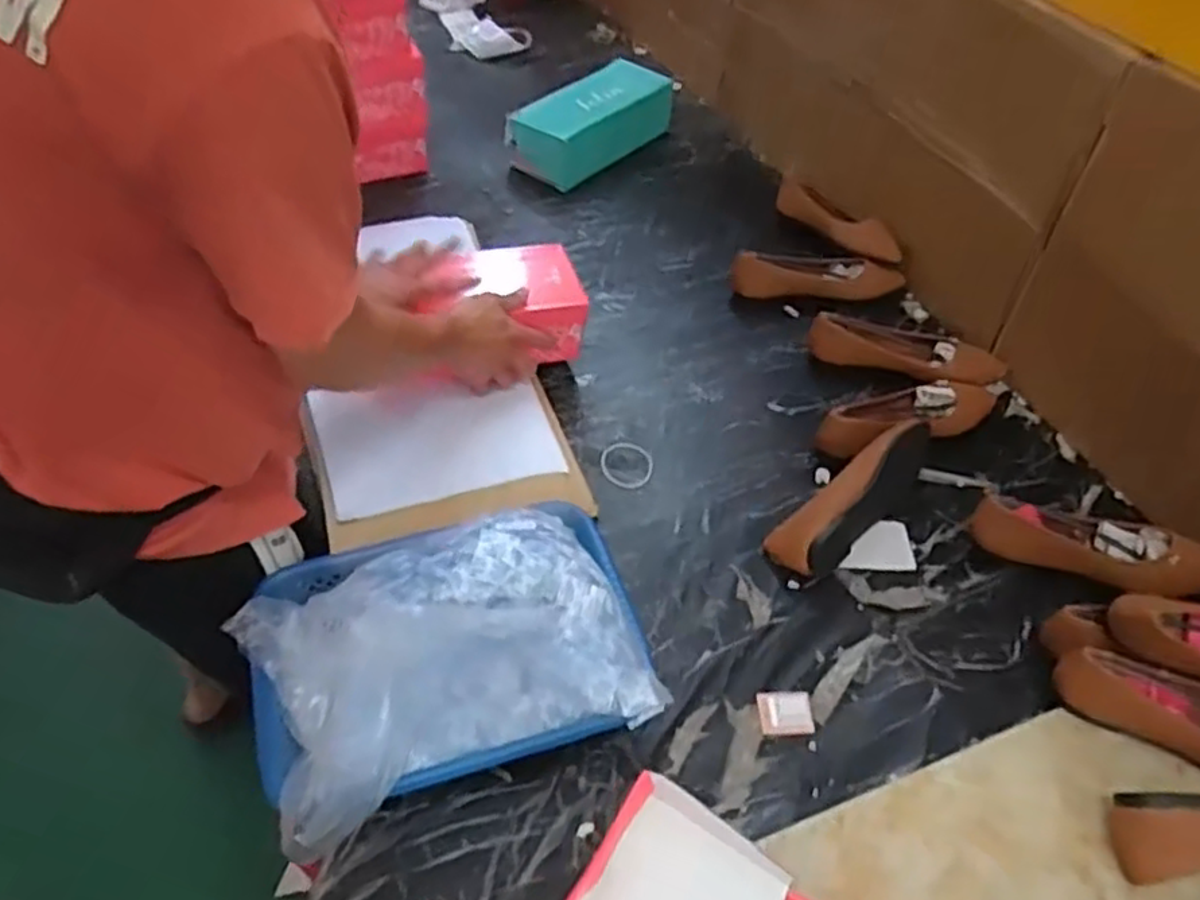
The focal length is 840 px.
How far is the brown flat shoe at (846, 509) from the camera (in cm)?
91.1
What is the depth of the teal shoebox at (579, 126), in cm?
142.3
